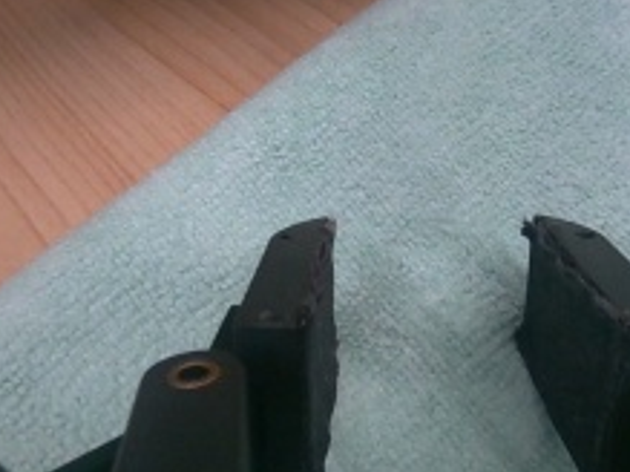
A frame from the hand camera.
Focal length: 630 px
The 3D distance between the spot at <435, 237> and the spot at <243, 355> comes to 1.8in.
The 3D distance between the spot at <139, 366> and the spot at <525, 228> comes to 2.5in.
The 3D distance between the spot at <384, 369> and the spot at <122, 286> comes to 1.9in.
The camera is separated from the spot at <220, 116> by 5.8in.
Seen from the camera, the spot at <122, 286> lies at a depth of 4.4in.
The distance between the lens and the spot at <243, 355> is 2.8in.
